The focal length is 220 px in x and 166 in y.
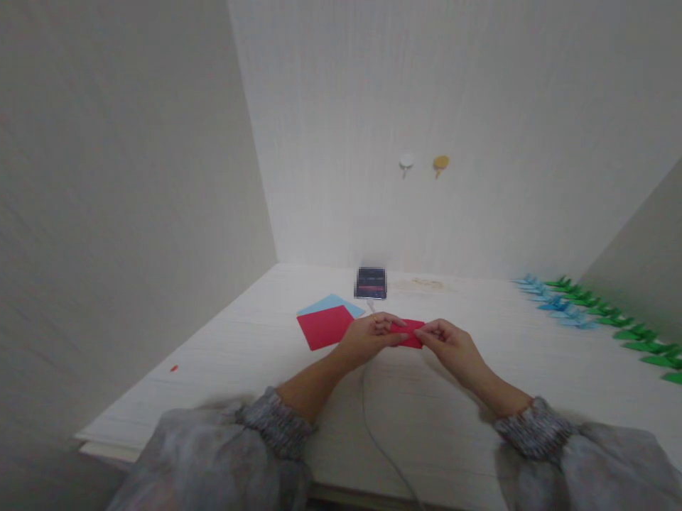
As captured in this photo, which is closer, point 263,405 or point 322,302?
point 263,405

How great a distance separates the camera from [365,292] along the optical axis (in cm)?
52.7

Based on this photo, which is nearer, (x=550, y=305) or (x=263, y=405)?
(x=263, y=405)

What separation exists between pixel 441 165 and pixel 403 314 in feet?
1.390

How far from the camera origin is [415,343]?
327 mm

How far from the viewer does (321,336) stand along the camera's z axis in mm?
410

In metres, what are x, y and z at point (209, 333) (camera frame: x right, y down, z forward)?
(-0.239, 0.188, 0.424)

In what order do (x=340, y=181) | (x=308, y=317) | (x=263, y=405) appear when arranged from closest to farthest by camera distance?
(x=263, y=405) < (x=308, y=317) < (x=340, y=181)

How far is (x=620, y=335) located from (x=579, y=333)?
0.076m

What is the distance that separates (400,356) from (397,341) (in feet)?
0.184

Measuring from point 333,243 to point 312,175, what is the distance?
0.775 ft

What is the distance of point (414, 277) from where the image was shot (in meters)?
0.611

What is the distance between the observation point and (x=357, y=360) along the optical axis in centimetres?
29.1

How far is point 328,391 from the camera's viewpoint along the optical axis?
274mm

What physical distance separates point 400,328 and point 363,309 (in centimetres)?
14.4

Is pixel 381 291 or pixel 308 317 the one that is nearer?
pixel 308 317

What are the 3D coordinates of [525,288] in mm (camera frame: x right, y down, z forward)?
(483, 113, 550)

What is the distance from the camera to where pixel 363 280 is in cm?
57.4

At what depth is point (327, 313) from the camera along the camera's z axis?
0.464m

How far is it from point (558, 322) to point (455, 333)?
1.082ft

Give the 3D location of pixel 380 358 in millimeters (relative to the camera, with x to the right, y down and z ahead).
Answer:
(64, 216, 351)

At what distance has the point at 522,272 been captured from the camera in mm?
584

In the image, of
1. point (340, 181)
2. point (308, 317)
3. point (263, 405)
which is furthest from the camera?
point (340, 181)
